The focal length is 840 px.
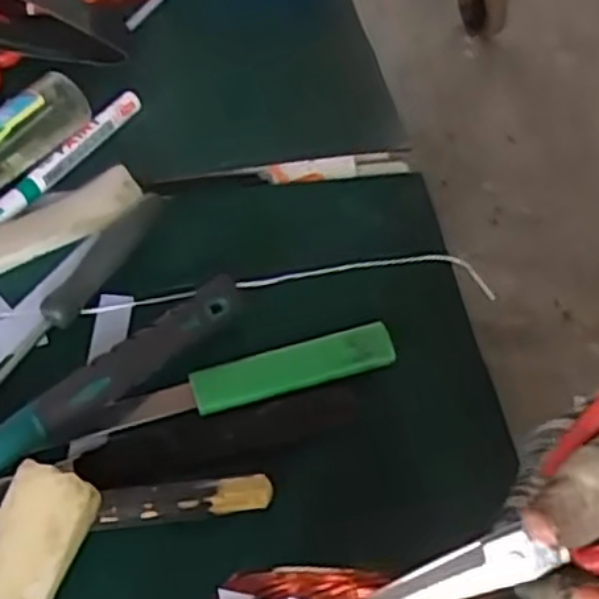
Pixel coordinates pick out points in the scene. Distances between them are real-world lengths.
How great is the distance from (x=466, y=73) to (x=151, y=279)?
4.150ft

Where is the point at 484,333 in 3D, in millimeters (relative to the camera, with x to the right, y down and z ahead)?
(297, 56, 1387)

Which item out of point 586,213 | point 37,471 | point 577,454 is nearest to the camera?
point 577,454

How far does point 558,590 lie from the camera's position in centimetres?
26.9

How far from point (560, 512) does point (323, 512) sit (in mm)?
209

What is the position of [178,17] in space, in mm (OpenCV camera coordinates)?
(-93, -215, 654)

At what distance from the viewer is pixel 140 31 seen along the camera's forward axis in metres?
0.635

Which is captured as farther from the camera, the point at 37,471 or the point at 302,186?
the point at 302,186

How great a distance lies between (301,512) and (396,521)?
51 mm

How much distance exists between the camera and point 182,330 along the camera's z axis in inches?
18.80

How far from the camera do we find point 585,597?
0.870ft

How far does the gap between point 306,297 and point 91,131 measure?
0.186 m

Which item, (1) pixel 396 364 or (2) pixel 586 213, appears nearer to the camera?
(1) pixel 396 364

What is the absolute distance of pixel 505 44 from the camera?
5.530ft

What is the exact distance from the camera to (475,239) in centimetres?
148.4

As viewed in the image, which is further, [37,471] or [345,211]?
[345,211]

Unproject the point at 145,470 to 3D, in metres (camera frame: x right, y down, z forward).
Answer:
(-0.083, 0.092, 0.447)

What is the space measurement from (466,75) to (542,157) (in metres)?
0.215

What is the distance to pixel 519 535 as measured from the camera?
280 mm

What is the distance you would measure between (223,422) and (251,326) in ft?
0.199

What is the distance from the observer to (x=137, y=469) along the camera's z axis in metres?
0.447

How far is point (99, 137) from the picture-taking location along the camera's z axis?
554mm

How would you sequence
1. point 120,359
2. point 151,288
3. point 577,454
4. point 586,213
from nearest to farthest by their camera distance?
point 577,454, point 120,359, point 151,288, point 586,213
